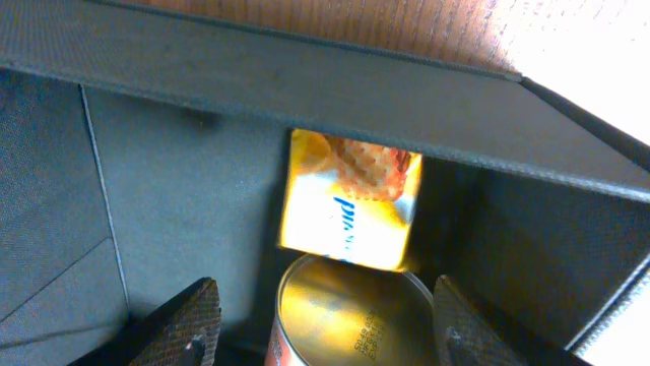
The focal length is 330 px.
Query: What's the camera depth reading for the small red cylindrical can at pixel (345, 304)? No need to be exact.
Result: Approx. 12 centimeters
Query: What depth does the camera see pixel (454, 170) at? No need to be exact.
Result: Approx. 13 centimeters
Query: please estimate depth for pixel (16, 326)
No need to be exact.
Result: Approx. 14 centimeters
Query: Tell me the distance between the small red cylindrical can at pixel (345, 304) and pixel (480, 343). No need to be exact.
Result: Approx. 7 centimeters
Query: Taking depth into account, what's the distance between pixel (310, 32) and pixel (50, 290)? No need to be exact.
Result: Approx. 16 centimeters
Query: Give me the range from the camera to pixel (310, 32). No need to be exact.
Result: Approx. 12 centimeters
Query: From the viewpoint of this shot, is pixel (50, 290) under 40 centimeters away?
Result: Yes
